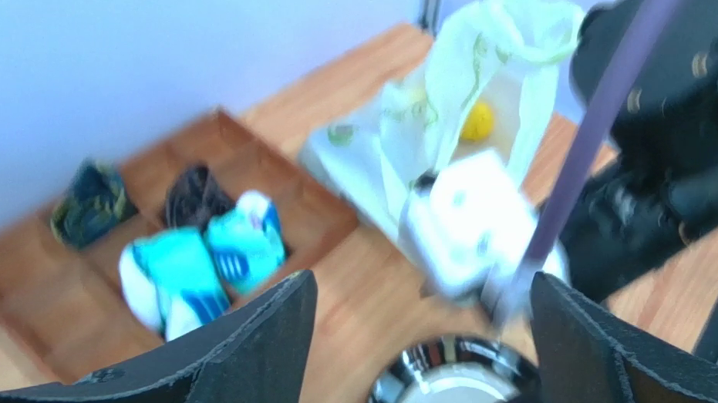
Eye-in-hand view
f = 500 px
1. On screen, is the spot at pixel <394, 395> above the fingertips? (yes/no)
no
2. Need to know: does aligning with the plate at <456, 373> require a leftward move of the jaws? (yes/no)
no
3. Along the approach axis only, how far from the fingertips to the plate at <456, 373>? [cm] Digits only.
14.9
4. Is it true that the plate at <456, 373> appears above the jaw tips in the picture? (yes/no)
no
